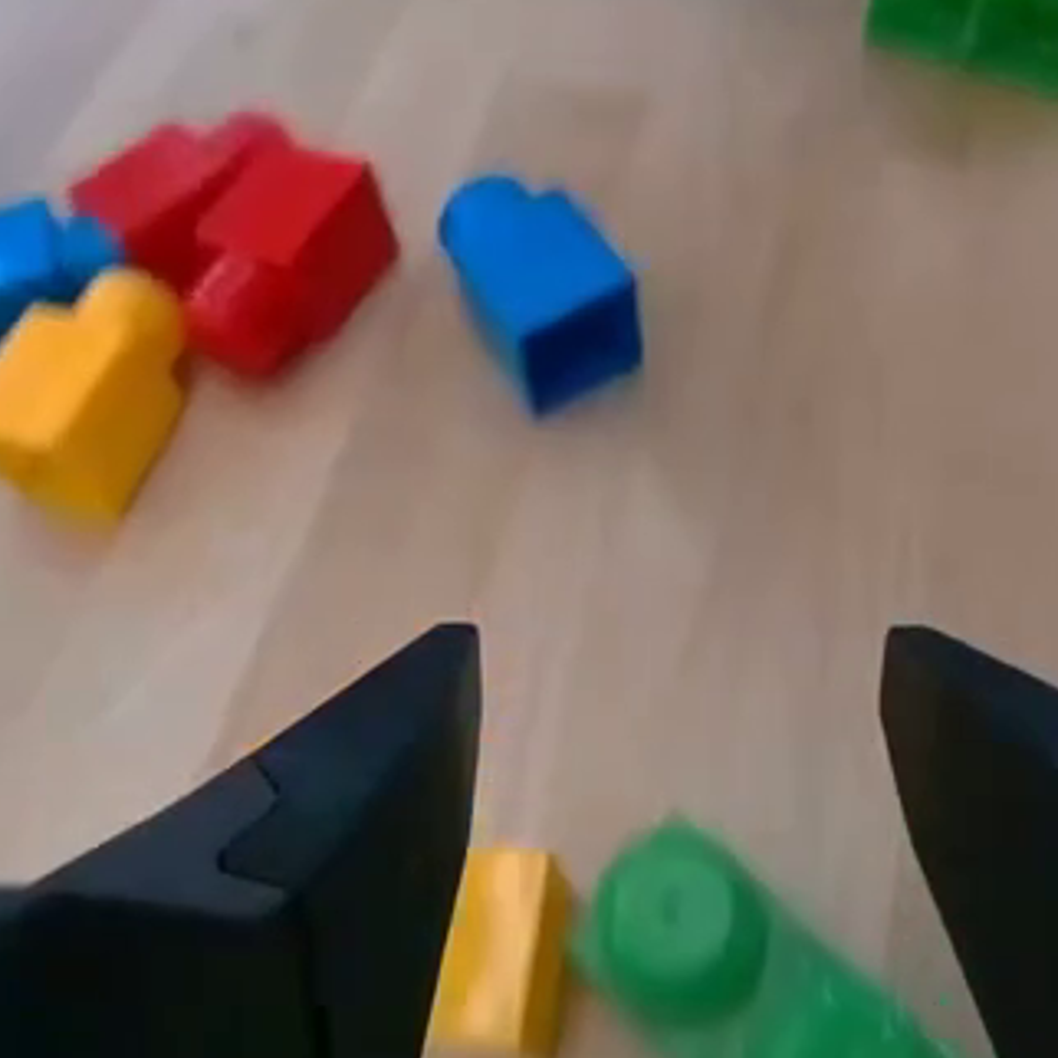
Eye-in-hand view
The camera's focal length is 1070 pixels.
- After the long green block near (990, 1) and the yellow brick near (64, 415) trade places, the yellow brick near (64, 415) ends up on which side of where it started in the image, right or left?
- right
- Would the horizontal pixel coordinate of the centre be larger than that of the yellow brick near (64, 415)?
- yes
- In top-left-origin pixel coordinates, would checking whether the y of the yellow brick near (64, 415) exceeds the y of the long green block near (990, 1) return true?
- yes
